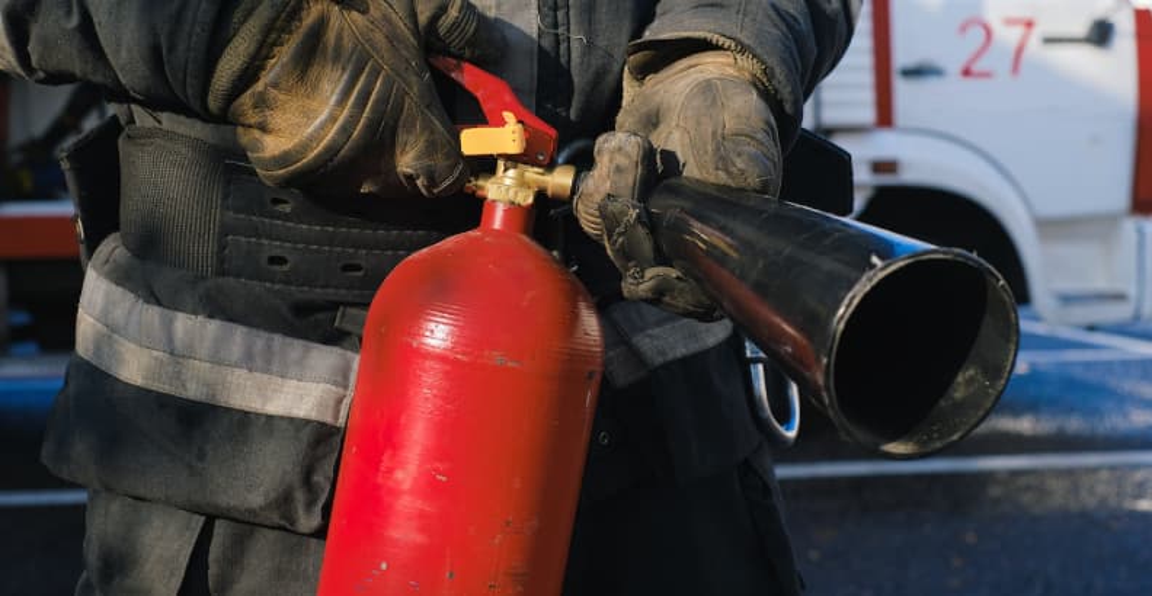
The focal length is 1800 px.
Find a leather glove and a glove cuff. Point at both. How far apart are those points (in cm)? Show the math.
Leather glove: pixel (672, 144), depth ≈ 98.2 cm
Glove cuff: pixel (706, 53), depth ≈ 102.7 cm
Offset in the image plane ≈ 6.0 cm
Depth offset = 102.7 - 98.2 = 4.5 cm
Total distance = √(offset in the image plane² + depth offset²) = √(6.0² + 4.5²) = 7.5 cm
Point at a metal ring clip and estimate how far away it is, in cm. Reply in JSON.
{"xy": [771, 397], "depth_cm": 123.6}
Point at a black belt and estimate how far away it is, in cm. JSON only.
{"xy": [265, 220], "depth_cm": 105.3}
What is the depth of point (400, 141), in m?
0.99
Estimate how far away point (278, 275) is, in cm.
105.2
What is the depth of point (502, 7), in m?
1.05
